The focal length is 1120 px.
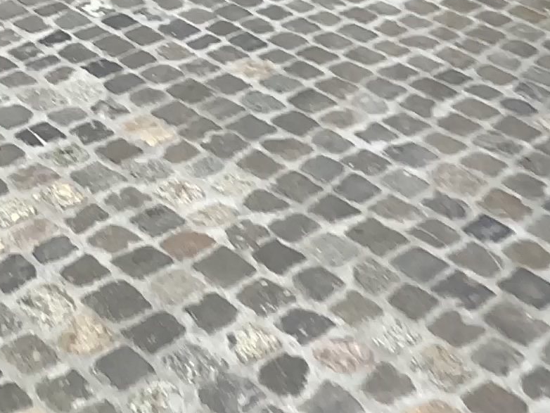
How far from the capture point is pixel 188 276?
226 centimetres

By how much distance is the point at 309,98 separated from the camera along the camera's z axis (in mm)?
2876

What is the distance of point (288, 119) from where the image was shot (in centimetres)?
278

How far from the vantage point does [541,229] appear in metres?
2.51

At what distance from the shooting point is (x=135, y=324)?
213 cm

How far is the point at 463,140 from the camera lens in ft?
9.15
